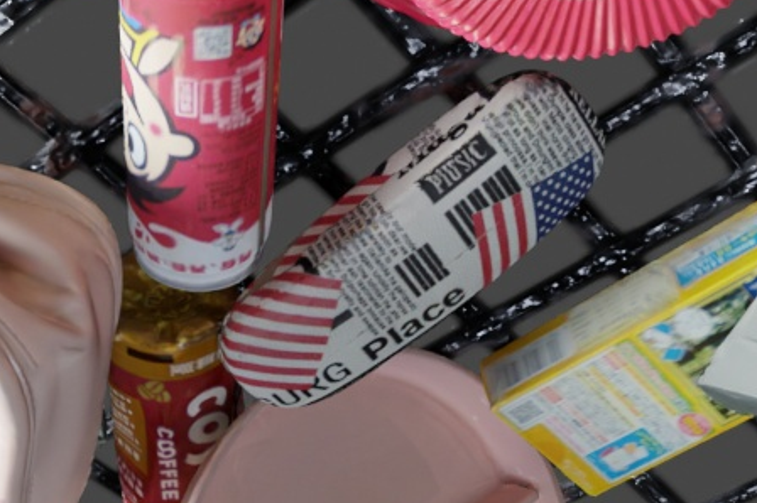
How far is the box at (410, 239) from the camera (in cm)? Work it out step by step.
Endpoints: (237, 384), (588, 105)
Real size ≈ 16.7 cm
Apparent size = √((588 - 237)² + (384 - 105)²) = 448 px
Focal length ≈ 1550 px
Depth = focal length · real size / apparent size = 1550 · 16.7 / 448 = 57.8 cm
